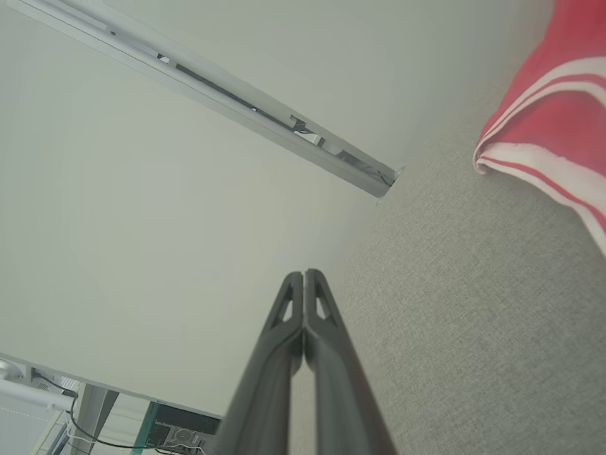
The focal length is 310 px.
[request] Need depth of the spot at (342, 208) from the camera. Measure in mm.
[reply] I'd say 735 millimeters.
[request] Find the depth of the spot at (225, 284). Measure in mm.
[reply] Somewhere near 820 millimeters.
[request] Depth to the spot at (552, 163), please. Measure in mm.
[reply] Estimated at 174 millimeters.
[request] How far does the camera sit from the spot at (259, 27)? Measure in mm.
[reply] I'd say 579 millimeters.
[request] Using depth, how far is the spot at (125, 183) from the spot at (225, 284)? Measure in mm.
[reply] It comes to 337 millimeters.
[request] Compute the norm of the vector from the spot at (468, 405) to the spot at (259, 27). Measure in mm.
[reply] About 639 millimeters.
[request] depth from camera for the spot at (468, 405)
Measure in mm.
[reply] Approximately 169 millimeters.
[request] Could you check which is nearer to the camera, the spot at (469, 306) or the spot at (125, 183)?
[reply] Closer: the spot at (469, 306)
